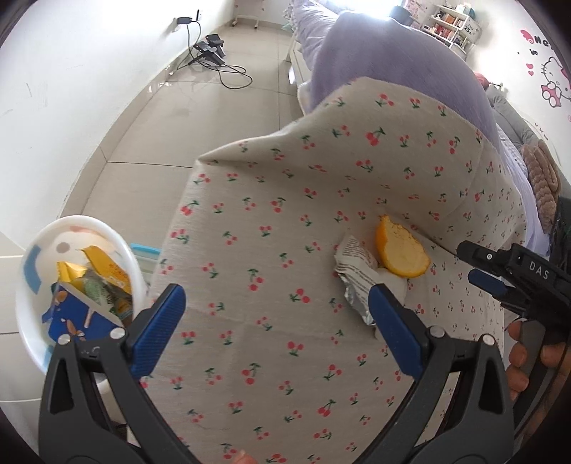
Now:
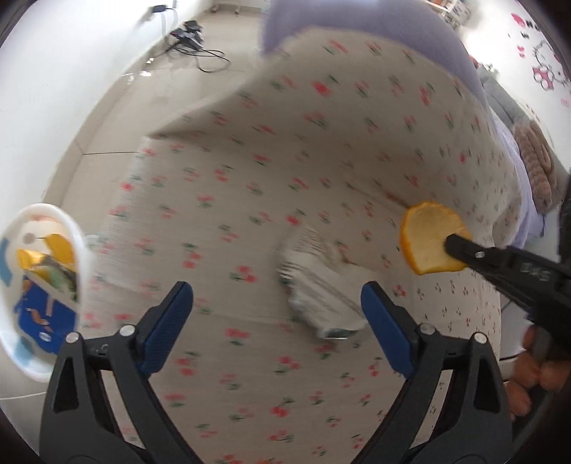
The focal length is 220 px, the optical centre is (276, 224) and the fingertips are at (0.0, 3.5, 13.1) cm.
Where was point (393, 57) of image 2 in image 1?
[428, 110]
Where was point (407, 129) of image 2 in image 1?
[435, 176]
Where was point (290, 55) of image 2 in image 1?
[344, 103]
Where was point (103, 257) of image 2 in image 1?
[163, 277]
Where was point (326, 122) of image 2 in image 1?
[371, 166]
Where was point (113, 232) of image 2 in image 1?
[172, 254]
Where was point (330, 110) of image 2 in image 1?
[374, 155]
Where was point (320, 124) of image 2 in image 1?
[365, 167]
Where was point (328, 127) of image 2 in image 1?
[372, 170]
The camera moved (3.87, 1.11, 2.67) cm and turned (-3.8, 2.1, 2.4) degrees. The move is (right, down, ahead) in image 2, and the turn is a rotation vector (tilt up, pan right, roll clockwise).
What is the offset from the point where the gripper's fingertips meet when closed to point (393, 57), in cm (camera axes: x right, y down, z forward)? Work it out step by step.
Same point in image 1: (428, 110)
Lens distortion: too large to triangulate
Depth: about 11.5 cm
Right of the camera: about 9.1 cm
Down from the camera: about -13.0 cm
From the fingertips = (right, down, depth) - fingertips = (9.1, -13.0, 11.5) - (0.0, 3.5, 13.1) = (9.1, -16.5, -1.6) cm
Would the fingertips close on that exact spot? no
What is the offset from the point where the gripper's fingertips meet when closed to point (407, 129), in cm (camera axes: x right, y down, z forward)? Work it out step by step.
Same point in image 1: (435, 176)
Lens distortion: too large to triangulate
Depth: about 14.3 cm
Right of the camera: about 10.7 cm
Down from the camera: about -7.7 cm
From the fingertips = (right, down, depth) - fingertips = (10.7, -7.7, 14.3) - (0.0, 3.5, 13.1) = (10.7, -11.2, 1.2) cm
Would the fingertips close on that exact spot? no
